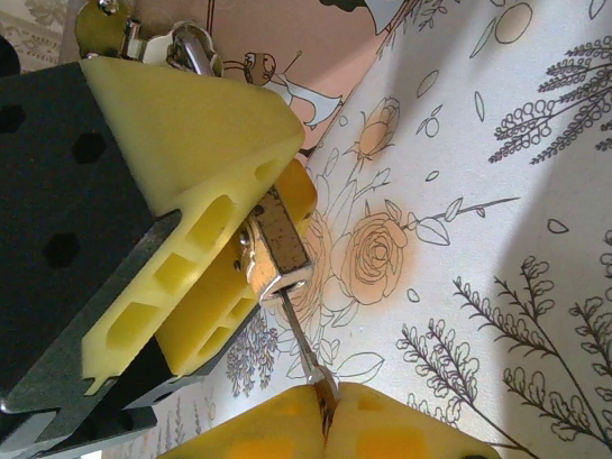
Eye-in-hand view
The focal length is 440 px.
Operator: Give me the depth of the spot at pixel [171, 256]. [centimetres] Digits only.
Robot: 8.2
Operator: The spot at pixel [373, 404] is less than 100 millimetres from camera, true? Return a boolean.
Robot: true
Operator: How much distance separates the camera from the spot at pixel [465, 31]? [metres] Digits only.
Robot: 0.109
